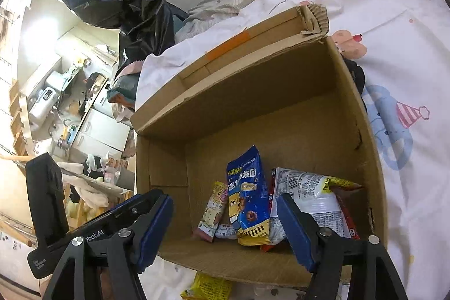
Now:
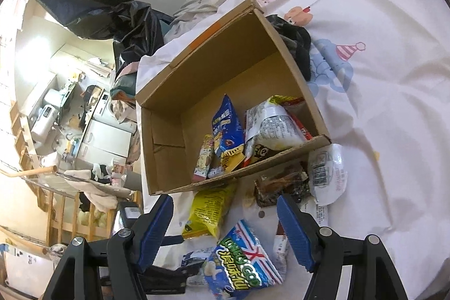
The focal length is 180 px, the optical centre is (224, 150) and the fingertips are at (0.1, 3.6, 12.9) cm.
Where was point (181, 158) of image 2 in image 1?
[182, 202]
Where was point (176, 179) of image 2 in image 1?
[175, 228]
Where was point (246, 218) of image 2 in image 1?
[256, 296]
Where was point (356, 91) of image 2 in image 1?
[412, 175]
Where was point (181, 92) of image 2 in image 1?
[191, 123]
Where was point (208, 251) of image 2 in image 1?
out of view
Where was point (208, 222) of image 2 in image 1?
out of view
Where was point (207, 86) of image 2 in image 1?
[227, 120]
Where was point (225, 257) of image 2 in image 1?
out of view
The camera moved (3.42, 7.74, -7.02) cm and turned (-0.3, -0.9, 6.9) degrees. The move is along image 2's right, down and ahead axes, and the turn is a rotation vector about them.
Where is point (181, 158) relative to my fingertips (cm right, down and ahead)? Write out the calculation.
In image 1: (182, 202)
Lens distortion: small
Without the rotation = (182, 202) rotated by (0.3, 0.9, -6.9) degrees = (191, 205)
Disparity in y = 205 − 158 = 47 px
Pixels from centre = 205 − 150 = 55 px
Depth = (focal length × move down − pixels from centre × move ahead) ÷ disparity = (180 × 7.74 − 55 × (-7.02)) ÷ 47 = (1393.2 − (-386.1)) ÷ 47 = 1779.3 ÷ 47 = 37.9 cm
Right of the camera ≈ -9.4 cm
Down from the camera ≈ 1.8 cm
Offset = (right, down, depth) − fingertips = (-9.4, 1.8, 37.9) − (0.1, 3.6, 12.9) = (-9.5, -1.8, 25.0) cm
Would the fingertips close on that exact spot? no
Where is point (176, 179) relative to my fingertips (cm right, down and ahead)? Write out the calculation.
In image 1: (175, 228)
Lens distortion: too large to triangulate
Depth by eye ≈ 34.0 cm
Right of the camera ≈ -9.5 cm
Down from the camera ≈ 5.7 cm
Offset = (right, down, depth) − fingertips = (-9.5, 5.7, 34.0) − (0.1, 3.6, 12.9) = (-9.6, 2.1, 21.1) cm
Would the fingertips close on that exact spot? no
